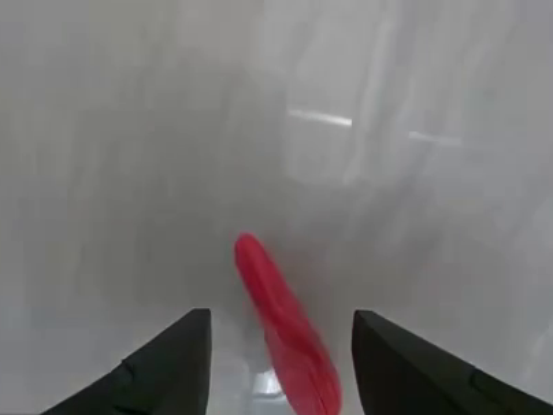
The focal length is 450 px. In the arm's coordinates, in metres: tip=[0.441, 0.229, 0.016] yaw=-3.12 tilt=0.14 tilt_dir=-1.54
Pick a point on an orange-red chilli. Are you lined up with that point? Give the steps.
Orange-red chilli: at (286, 336)
Spot straight below the gripper: (286, 320)
Offset right in the image ≈ 0.000 m
Offset up in the image ≈ -0.004 m
Image right, in the arm's axes = (cos(yaw), sin(yaw)) = (cos(-3.12), sin(-3.12)) = (-1.000, -0.022)
Image up, in the arm's axes = (-sin(yaw), cos(yaw)) = (0.022, -1.000)
Move = offset right × image right + offset up × image up = 0.000 × (-1.000, -0.022) + (-0.004) × (0.022, -1.000) = (0.000, 0.004) m
Target = tip + move = (0.441, 0.229) + (0.000, 0.004) = (0.441, 0.233) m
Length of the move = √(0.000² + 0.004²) = 0.004 m
Lined up (within 0.02 m)? 0.004 < 0.02, so yes
